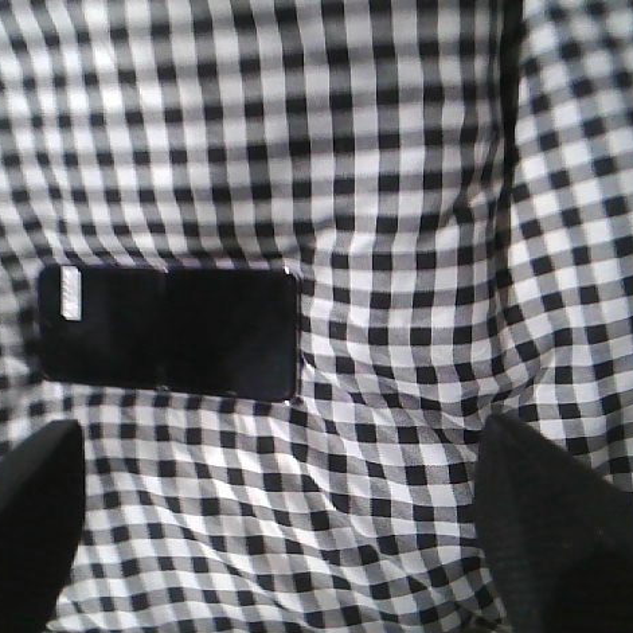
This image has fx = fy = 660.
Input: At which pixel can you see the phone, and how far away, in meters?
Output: <168, 328>, 0.39 meters
